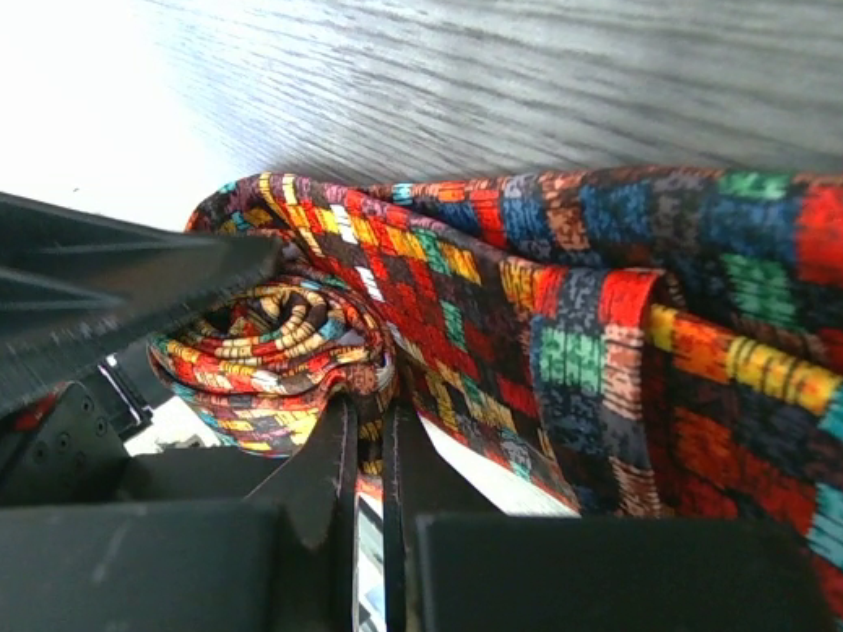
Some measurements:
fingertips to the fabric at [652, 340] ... 8.8 cm
